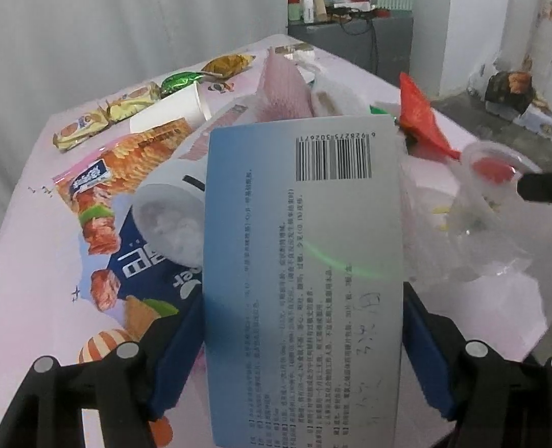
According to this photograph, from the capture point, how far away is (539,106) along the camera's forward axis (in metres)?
1.022

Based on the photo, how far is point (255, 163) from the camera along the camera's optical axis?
4.46 inches

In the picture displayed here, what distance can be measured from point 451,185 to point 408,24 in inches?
48.88

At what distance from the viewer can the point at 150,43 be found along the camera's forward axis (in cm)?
88.4

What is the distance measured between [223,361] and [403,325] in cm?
6.4

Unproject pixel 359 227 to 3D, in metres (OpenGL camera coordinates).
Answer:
(0.028, -0.001, -0.101)

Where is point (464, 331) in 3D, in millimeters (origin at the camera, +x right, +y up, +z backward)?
(118, -71, -166)

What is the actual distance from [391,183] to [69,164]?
435mm

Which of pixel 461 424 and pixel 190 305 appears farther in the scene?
pixel 190 305

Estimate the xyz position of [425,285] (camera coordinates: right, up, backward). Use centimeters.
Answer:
(9.9, -4.3, -19.1)

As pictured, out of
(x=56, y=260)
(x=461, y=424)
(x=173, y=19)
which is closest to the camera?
(x=461, y=424)

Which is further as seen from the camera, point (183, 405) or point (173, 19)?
point (173, 19)

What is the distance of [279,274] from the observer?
10.5cm

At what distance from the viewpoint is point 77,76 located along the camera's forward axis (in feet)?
2.713

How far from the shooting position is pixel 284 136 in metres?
0.112

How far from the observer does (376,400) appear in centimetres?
8.8

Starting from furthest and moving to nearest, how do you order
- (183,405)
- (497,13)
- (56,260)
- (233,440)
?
(497,13) > (56,260) > (183,405) > (233,440)

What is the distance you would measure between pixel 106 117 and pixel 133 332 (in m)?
0.373

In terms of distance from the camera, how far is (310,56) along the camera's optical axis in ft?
1.571

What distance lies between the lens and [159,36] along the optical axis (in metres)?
0.881

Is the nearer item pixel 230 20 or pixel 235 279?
pixel 235 279

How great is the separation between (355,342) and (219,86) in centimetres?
46.6

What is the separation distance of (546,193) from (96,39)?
3.814 ft
